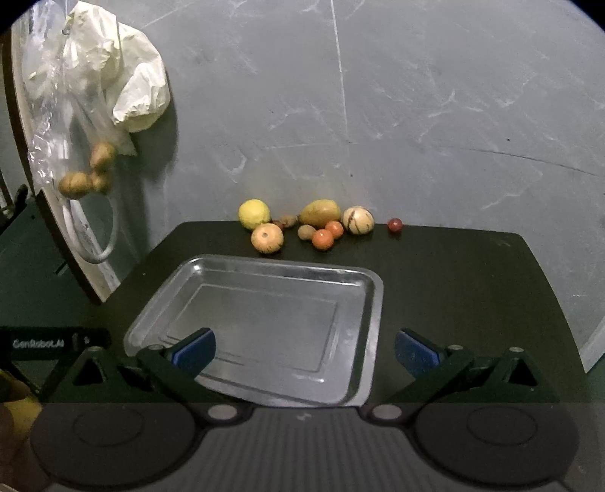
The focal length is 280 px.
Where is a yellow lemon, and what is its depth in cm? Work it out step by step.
Location: (253, 212)
Opposite edges: (239, 220), (267, 206)
Size in the image = √((267 − 239)² + (220 − 206)²) = 31 px
Actual size ≈ 5.4 cm
Depth = focal length × actual size ÷ size in the image = 280 × 5.4 ÷ 31 = 48.8 cm
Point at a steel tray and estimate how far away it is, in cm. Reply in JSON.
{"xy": [295, 328], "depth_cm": 31.5}
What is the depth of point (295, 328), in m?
0.31
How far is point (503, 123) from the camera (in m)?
0.32
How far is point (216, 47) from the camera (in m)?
0.35
